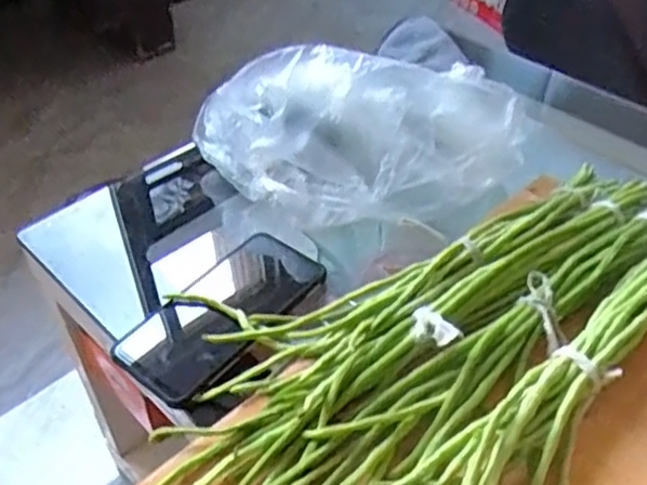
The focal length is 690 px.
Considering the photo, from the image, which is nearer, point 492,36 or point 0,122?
point 0,122

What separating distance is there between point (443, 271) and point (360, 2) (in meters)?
1.622

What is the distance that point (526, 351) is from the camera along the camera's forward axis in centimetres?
47.7

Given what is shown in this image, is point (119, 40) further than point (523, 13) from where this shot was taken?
Yes

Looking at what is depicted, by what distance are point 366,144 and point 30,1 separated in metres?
1.342

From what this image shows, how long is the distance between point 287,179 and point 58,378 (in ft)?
1.962

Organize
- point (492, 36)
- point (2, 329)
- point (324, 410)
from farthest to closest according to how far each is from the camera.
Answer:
point (492, 36), point (2, 329), point (324, 410)

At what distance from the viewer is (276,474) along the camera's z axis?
1.392 ft

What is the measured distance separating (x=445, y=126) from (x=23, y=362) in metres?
0.798

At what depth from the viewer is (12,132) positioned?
1514 mm

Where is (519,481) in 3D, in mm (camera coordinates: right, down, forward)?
(119, 145, 417)

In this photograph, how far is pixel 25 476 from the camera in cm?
94.2

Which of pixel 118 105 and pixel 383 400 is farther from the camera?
pixel 118 105

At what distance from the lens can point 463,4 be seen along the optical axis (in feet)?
6.337

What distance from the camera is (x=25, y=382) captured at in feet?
3.409

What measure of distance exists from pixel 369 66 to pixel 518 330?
0.240 meters

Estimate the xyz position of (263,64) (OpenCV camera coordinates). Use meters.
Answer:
(-0.052, -0.153, 0.593)

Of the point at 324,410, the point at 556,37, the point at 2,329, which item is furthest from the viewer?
the point at 556,37

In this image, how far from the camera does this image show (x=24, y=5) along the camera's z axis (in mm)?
1625

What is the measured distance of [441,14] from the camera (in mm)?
1926

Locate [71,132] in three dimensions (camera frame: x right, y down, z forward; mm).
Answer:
(-569, -248, 1556)

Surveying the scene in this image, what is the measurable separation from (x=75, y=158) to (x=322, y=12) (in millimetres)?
831

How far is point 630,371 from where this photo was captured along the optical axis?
477 mm
